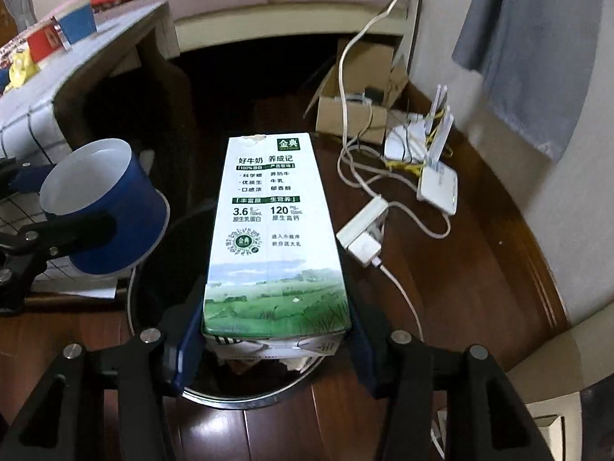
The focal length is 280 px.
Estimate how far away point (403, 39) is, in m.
0.70
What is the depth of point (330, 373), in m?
0.40
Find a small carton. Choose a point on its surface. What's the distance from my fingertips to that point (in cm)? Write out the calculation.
Where the fingertips would meet: at (275, 287), depth ≈ 12.9 cm
Small carton: at (274, 300), depth ≈ 9.5 cm
Ahead = object depth − fingertip depth = 9.5 − 12.9 = -3.4 cm
Right of the fingertips ≈ -0.1 cm
Down from the fingertips ≈ -0.5 cm
Total distance = √(ahead² + right² + down²) = √((-3.4)² + (-0.1)² + (-0.5)²) = 3.4 cm
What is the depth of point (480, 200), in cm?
57.2
